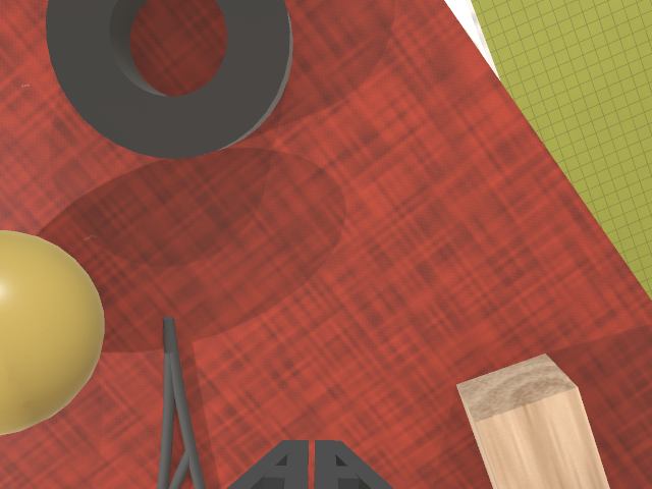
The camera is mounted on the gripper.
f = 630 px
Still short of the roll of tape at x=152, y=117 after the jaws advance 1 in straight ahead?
Yes
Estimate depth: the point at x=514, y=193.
7.9 in
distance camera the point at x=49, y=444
8.5 in
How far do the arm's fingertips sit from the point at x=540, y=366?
4.6 in
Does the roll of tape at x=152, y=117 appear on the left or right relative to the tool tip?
Left
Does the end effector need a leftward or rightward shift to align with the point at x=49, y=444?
Left
